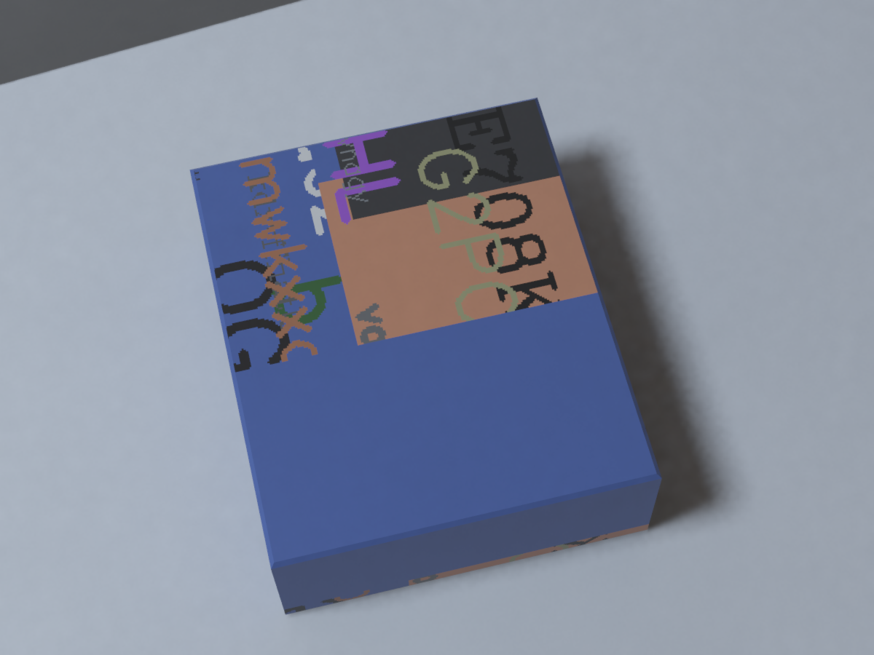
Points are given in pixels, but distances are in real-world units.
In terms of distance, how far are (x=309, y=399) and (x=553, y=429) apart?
0.147 ft

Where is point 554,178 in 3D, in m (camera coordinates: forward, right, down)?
(0.322, 0.023, -0.029)

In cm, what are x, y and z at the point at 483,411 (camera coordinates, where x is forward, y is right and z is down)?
(29.9, 0.9, 1.5)

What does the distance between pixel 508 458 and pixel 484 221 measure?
0.05m

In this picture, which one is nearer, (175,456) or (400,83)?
(175,456)

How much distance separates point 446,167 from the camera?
1.062ft

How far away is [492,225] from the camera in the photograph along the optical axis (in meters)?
0.32

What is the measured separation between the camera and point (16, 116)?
36.5 centimetres

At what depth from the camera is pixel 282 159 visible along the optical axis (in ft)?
1.07

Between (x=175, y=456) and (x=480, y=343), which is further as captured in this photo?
(x=175, y=456)

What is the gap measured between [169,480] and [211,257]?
45mm

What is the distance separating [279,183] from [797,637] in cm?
13.2

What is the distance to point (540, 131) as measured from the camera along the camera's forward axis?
1.074 ft

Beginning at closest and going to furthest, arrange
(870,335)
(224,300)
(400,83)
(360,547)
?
(360,547) < (224,300) < (870,335) < (400,83)

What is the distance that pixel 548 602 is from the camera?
312mm

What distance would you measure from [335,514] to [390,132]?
8.2cm

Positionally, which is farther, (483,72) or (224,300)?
(483,72)

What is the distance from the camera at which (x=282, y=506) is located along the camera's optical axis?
0.29m

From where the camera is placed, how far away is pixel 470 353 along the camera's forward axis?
0.30m

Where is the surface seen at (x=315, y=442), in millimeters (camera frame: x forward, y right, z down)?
(297, -22, 21)

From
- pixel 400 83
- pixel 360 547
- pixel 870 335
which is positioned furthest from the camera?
pixel 400 83

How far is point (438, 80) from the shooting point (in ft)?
1.21

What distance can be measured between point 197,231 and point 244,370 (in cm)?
5.7
